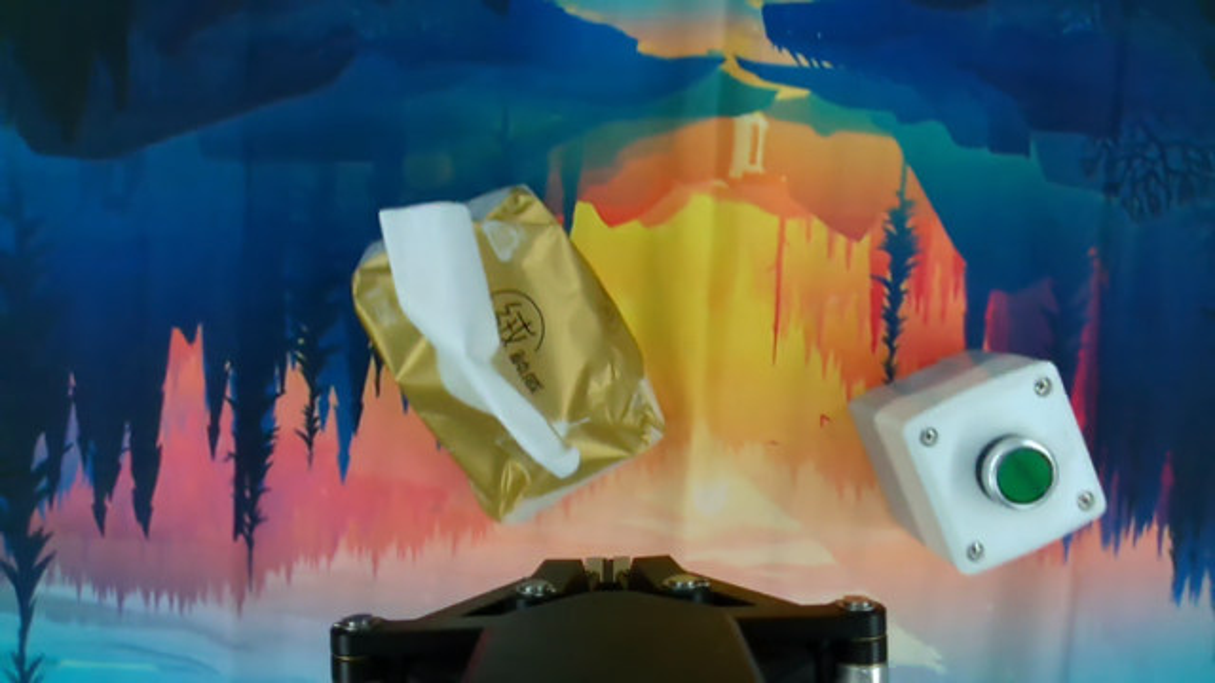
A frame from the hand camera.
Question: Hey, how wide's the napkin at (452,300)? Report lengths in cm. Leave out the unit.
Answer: 9.7

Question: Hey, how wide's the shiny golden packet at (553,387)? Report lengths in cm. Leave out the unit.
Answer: 9.7

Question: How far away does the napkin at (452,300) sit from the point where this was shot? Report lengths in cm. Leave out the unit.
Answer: 32.6

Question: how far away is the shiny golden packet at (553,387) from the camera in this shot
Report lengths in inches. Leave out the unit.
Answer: 14.0

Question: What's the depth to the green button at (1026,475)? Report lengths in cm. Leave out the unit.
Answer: 34.7

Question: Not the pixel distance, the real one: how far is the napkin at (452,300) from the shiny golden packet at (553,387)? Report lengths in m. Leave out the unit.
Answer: 0.058

